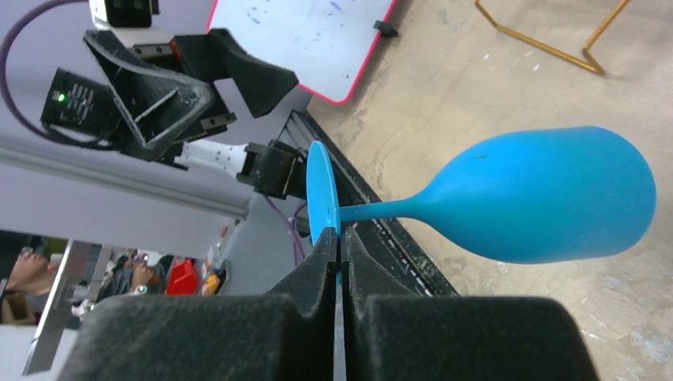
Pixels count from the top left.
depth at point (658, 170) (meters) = 0.250
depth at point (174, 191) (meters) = 0.845
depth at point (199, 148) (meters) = 0.599
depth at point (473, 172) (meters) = 0.175
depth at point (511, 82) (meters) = 0.370
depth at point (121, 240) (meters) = 0.985
